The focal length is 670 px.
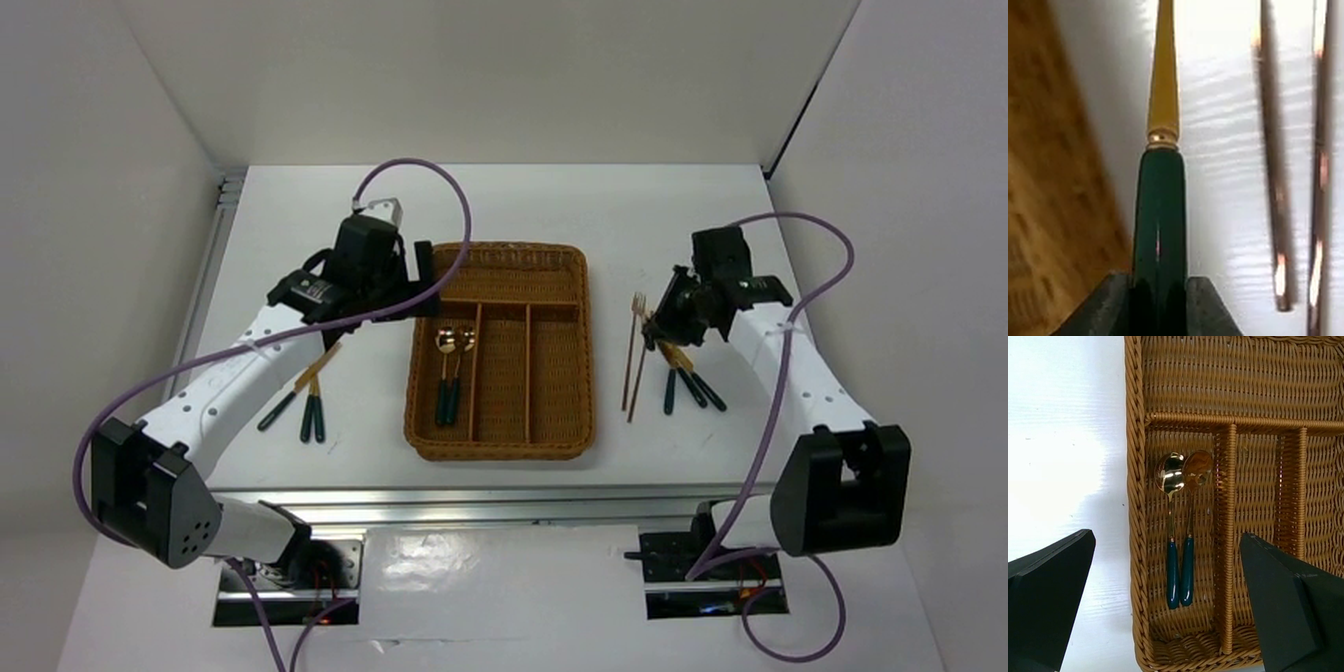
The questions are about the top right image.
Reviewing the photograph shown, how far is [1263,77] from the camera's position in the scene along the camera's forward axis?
24.9 centimetres

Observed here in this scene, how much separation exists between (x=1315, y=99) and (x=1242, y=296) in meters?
0.095

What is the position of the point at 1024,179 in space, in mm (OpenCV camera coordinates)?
(-53, 4, 236)

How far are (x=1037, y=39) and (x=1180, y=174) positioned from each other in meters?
0.130

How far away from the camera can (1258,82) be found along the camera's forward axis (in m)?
0.250

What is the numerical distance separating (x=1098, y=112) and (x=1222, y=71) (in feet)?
0.194

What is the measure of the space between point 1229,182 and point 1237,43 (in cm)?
5.6

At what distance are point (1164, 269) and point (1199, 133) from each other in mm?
131

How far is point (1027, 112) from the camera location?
0.245 meters

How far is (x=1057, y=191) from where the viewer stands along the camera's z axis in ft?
0.828

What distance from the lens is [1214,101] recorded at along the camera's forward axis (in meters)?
0.261

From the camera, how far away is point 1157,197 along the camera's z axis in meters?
0.150

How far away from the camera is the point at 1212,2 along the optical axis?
247 millimetres

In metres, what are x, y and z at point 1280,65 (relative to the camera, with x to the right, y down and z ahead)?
(0.038, -0.037, 0.246)

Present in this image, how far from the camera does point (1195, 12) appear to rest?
0.251m

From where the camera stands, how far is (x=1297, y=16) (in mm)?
237

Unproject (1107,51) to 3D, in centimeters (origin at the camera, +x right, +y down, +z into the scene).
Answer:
(-2.8, -4.7, 27.2)

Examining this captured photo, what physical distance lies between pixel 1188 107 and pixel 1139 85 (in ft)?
0.074
